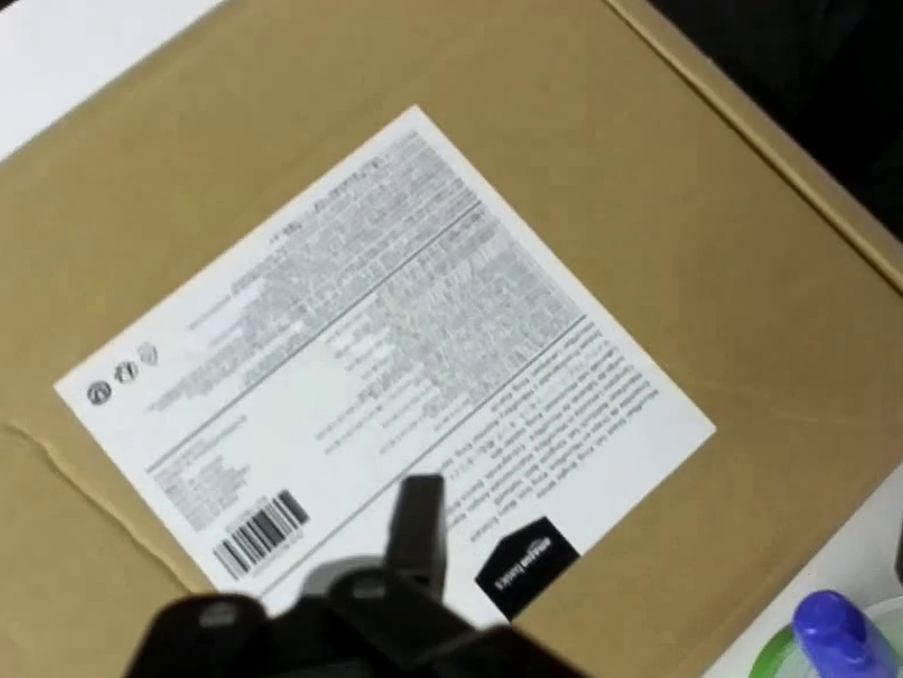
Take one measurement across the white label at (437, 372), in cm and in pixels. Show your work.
Actual span ≈ 13.7 cm
Endpoints: (200, 565), (566, 269)
Span in pixels = √((566 - 200)² + (565 - 269)²) = 471 px
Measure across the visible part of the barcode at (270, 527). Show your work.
Actual span ≈ 2.7 cm
Endpoints: (223, 566), (299, 504)
Span in pixels = √((299 - 223)² + (566 - 504)²) = 98 px
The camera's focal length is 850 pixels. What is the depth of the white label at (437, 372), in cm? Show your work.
Depth = focal length × actual span / span in pixels = 850 × 13.7 / 471 = 24.7 cm
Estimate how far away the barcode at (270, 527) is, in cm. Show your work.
Depth = focal length × actual span / span in pixels = 850 × 2.7 / 98 = 23.4 cm
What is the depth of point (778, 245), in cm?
26.3
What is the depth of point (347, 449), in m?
0.25
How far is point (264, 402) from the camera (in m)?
0.25
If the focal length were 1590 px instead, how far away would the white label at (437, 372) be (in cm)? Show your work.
Depth = focal length × actual span / span in pixels = 1590 × 13.7 / 471 = 46.2 cm
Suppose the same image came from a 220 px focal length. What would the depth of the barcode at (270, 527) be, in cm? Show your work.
Depth = focal length × actual span / span in pixels = 220 × 2.7 / 98 = 6.1 cm
